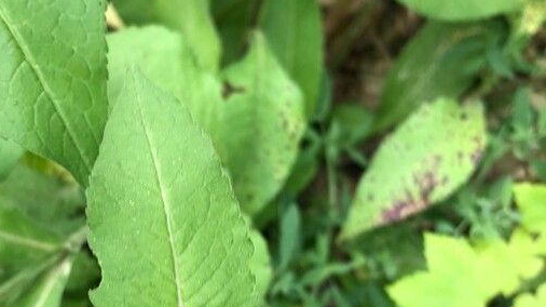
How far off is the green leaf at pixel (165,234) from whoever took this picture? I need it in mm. 360 millimetres
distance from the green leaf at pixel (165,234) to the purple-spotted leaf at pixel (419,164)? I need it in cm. 17 centimetres
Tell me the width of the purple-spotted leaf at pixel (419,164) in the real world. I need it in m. 0.03 metres
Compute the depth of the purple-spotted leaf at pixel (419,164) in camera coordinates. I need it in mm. 492 millimetres
